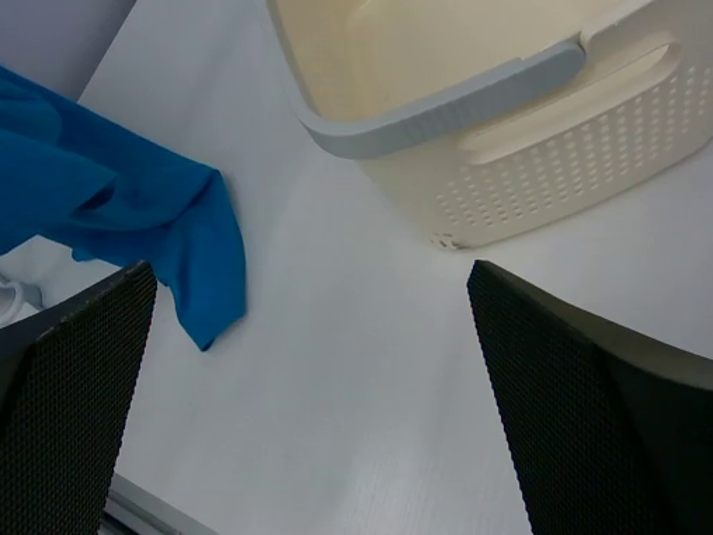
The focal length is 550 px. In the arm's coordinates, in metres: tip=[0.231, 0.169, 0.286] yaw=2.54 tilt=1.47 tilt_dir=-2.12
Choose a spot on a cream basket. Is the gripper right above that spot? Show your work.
Cream basket: pixel (511, 35)
Spot straight below the gripper: (517, 441)
Gap right in the picture ≈ 0.065 m
Gap up in the picture ≈ 0.340 m
Picture right, in the arm's axes = (cos(yaw), sin(yaw)) = (cos(2.54), sin(2.54)) = (-0.824, 0.566)
Picture up, in the arm's axes = (-sin(yaw), cos(yaw)) = (-0.566, -0.824)
Move = gap right × picture right + gap up × picture up = 0.065 × (-0.824, 0.566) + 0.340 × (-0.566, -0.824) = (-0.246, -0.243) m
New position = tip + move = (0.231, 0.169) + (-0.246, -0.243) = (-0.015, -0.074) m
Distance to move = √((-0.246)² + (-0.243)²) = 0.346 m
Lined up (within 0.02 m)? 0.346 ≥ 0.02, so no
